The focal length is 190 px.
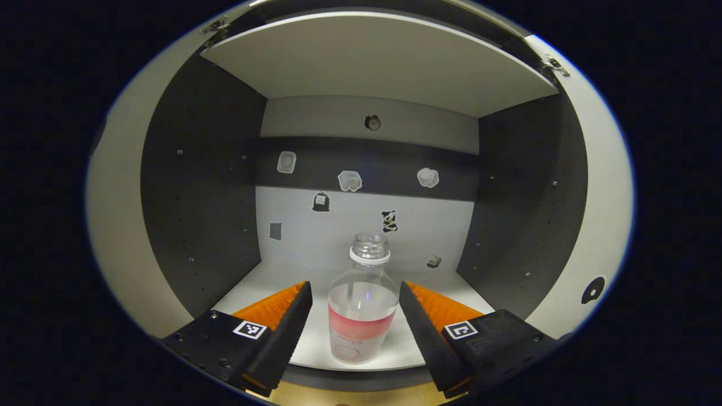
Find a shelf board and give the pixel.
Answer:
[369,62]

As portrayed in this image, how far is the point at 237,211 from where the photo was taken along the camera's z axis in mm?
297

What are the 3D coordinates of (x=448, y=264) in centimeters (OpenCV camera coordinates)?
(22.6, 17.7, 41.5)

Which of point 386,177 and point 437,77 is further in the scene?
point 386,177

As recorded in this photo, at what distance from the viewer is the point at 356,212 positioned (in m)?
0.395

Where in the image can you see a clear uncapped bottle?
(360, 310)

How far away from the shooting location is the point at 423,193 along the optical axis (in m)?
0.391

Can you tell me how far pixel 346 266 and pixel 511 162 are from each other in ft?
1.437

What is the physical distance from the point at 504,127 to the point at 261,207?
1.872 ft

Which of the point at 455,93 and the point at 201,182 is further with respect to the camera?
the point at 455,93

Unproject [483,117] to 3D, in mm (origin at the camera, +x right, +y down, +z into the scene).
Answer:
(297, -235, 329)

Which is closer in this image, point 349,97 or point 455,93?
point 455,93

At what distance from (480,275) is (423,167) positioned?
0.993 ft

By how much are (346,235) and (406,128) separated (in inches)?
11.93

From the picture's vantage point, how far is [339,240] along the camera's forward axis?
40.2cm

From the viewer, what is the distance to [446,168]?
0.384 m

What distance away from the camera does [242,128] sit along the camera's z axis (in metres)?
0.269

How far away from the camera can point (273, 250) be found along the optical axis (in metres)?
0.401

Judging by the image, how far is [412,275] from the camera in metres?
0.411
